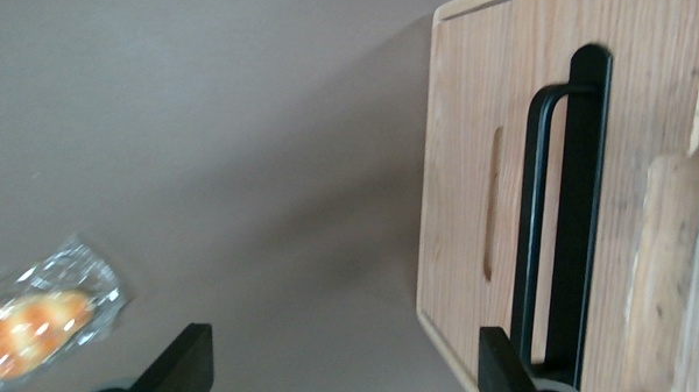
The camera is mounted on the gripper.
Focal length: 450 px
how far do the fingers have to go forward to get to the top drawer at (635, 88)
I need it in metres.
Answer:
about 0.05 m
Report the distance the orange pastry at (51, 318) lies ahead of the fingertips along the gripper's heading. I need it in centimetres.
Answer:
about 21 cm
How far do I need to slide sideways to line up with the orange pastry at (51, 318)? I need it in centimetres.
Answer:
left: 27 cm
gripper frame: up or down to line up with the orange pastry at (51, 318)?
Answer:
down
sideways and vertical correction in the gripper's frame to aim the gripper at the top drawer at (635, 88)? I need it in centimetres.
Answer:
right: 13 cm / up: 8 cm
